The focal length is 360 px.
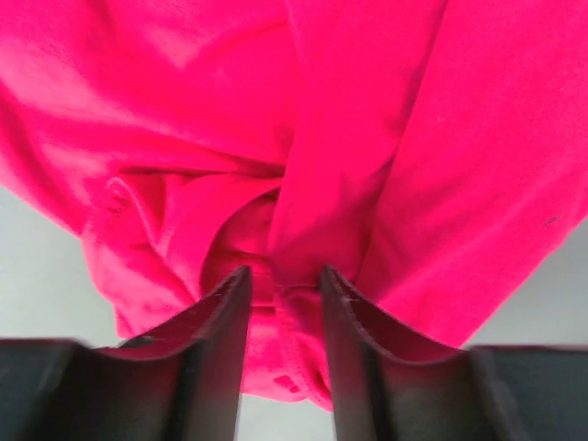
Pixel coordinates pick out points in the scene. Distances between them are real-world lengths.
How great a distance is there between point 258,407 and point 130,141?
0.717 feet

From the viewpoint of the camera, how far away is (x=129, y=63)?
0.417 ft

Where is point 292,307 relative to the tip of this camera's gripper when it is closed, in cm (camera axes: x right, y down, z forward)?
(0.3, 1.5, 0.4)

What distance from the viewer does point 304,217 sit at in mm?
141

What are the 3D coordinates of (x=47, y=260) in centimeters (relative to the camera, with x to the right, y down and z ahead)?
(-13.5, 2.0, 19.5)

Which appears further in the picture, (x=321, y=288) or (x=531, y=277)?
(x=531, y=277)

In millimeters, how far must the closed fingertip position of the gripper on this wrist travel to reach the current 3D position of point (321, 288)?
17

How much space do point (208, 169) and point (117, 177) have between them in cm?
3.5

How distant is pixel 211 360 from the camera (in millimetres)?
74

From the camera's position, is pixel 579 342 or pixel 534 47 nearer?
pixel 534 47

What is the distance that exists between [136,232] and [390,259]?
105 millimetres

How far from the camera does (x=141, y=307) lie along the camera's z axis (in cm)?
16.3

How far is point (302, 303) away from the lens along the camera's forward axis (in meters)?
0.154

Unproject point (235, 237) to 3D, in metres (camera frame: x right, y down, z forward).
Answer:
(-0.024, 0.006, 0.150)

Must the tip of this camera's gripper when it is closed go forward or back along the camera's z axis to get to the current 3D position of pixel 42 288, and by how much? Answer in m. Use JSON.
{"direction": "forward", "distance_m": 0.058}

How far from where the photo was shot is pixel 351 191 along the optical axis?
0.454 feet

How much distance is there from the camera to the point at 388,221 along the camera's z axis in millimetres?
140

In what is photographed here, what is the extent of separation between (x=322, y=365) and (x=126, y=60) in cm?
14.4

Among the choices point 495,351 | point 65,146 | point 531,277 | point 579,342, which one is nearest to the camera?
point 495,351

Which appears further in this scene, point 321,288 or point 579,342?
point 579,342

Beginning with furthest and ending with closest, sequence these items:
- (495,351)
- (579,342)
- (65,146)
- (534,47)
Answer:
1. (579,342)
2. (65,146)
3. (534,47)
4. (495,351)

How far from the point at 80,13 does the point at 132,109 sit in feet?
0.109

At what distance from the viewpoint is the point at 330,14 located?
4.50 inches

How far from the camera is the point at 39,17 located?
0.117 m

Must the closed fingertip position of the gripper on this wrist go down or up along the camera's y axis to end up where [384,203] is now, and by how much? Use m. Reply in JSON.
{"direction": "up", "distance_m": 0.028}

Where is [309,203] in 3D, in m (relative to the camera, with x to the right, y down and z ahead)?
(0.006, -0.008, 0.139)

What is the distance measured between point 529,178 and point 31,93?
17.8 centimetres
